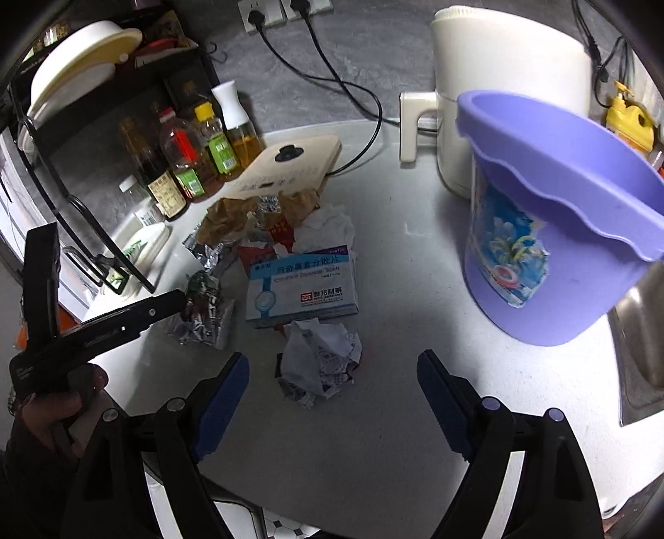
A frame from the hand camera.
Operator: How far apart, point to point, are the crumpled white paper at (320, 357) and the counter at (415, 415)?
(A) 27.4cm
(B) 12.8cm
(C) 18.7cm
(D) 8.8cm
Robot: D
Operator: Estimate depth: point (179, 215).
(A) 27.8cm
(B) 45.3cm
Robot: B
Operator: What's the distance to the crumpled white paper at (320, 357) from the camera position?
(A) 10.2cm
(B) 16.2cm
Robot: B
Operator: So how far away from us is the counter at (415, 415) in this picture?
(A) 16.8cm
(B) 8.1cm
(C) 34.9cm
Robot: A
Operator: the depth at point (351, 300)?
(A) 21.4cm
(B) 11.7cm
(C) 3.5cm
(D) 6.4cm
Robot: A
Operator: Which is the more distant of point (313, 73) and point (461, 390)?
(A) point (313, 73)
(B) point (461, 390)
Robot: A
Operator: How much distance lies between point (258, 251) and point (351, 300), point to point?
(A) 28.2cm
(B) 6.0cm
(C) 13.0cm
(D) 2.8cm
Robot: C
